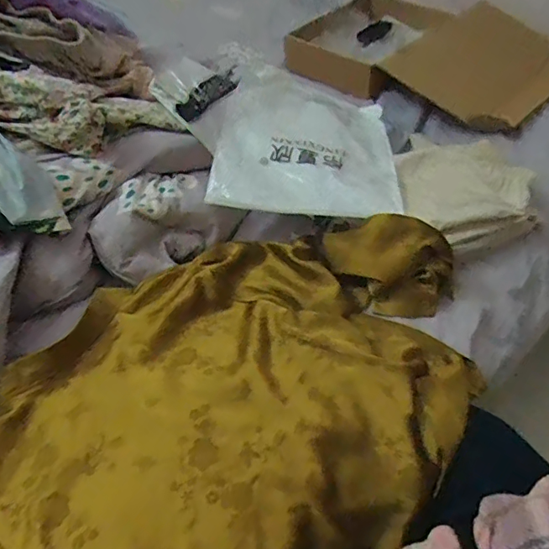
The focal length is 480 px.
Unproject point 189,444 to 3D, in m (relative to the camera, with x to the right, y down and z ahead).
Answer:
(-0.093, 0.187, 0.532)

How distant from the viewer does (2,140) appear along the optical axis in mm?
636

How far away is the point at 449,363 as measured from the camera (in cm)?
61.9

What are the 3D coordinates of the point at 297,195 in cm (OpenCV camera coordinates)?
(3.5, -12.0, 73.3)

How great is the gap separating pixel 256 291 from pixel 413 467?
30.2 cm

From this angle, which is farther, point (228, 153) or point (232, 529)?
point (228, 153)

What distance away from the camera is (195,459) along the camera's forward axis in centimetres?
52.3

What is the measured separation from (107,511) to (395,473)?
30.9 cm

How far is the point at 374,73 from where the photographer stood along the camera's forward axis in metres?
1.07

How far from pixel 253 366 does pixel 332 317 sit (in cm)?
12.1

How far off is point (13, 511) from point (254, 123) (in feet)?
2.10

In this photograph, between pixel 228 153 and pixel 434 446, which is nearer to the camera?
pixel 434 446

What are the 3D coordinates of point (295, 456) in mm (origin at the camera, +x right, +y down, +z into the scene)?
(24, 200, 532)

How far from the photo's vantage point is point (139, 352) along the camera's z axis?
0.62 meters

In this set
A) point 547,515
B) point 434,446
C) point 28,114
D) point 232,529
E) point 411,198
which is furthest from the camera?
point 411,198

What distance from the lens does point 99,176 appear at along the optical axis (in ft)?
2.19

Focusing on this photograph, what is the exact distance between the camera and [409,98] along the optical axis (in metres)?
1.04

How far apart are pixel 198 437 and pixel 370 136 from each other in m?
0.61

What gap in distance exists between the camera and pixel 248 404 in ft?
1.85

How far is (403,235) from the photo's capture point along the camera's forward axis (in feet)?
2.10

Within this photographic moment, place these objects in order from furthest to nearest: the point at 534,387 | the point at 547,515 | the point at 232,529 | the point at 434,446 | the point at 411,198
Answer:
the point at 534,387, the point at 411,198, the point at 434,446, the point at 232,529, the point at 547,515

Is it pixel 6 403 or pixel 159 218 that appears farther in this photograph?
pixel 159 218

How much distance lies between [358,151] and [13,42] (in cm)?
56.5
